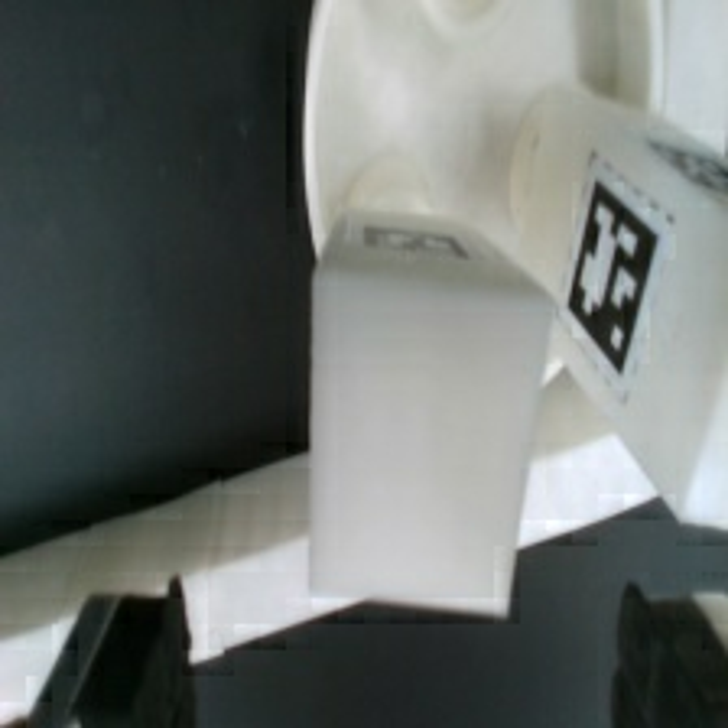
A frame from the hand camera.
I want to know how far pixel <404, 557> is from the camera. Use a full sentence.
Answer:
In this image, the depth of pixel <404, 557> is roughly 85 millimeters.
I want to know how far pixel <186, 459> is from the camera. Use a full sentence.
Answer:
In this image, the depth of pixel <186, 459> is roughly 197 millimeters.
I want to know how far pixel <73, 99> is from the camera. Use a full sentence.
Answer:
In this image, the depth of pixel <73, 99> is roughly 159 millimeters.
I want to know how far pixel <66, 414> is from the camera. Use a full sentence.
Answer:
In this image, the depth of pixel <66, 414> is roughly 188 millimeters.
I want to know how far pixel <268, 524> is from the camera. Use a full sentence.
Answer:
In this image, the depth of pixel <268, 524> is roughly 183 millimeters.
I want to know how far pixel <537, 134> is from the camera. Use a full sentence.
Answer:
In this image, the depth of pixel <537, 134> is roughly 156 millimeters.
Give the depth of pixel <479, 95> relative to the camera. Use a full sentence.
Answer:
From the viewpoint of this photo, pixel <479, 95> is 163 millimeters away.
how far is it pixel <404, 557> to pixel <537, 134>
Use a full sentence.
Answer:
Pixel <537, 134> lies at a distance from pixel <404, 557> of about 101 millimeters.
